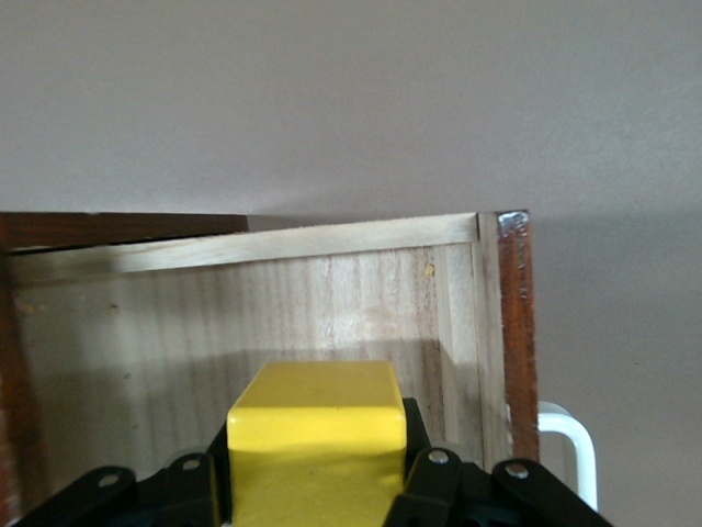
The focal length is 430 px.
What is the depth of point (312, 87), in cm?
29.8
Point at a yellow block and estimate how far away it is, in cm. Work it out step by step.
Position in the image: (318, 428)
Edges: (228, 444), (405, 444)
Apparent size = 405 - 228 = 177 px
True size ~ 5.2 cm
Depth = focal length * true size / apparent size = 430 * 5.2 / 177 = 12.6 cm
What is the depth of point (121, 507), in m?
0.101
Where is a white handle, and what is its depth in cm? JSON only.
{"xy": [554, 417], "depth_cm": 16.0}
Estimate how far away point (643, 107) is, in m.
0.277
